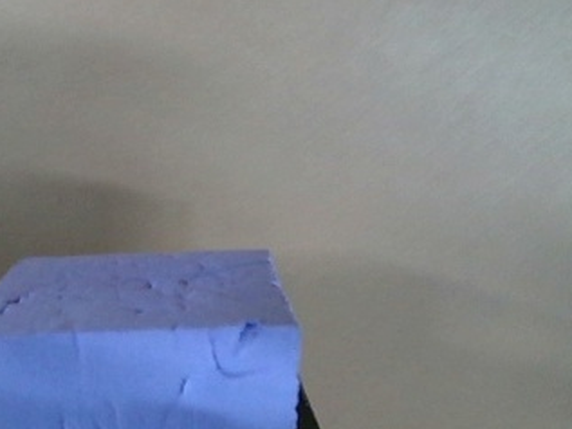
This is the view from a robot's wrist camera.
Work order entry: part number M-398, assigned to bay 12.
Could you estimate how far the spot at pixel column 166, row 38 is from the camera? Reply in plain English. Answer: 23.4 cm.
From where the camera sits, does the purple block at column 116, row 374 lie nearer than the spot at pixel column 453, row 107? Answer yes or no. Answer: Yes
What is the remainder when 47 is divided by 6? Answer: The remainder is 5.
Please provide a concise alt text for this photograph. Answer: A bluish-purple block with a dented surface appears in the lower left corner against a plain background.
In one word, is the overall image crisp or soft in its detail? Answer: Soft
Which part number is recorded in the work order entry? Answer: Part number M-398
Between the spot at pixel column 470, row 235 and the spot at pixel column 49, row 404, which is nearer the lens? Reply in plain English. Answer: I'd say the spot at pixel column 49, row 404.
Along the viewing direction, how far away is the spot at pixel column 280, row 114? Reply in plain English. Answer: Roughly 24.2 cm from the viewpoint.
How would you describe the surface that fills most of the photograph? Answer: It is a plain, beige-grey surface with soft shadows across it.
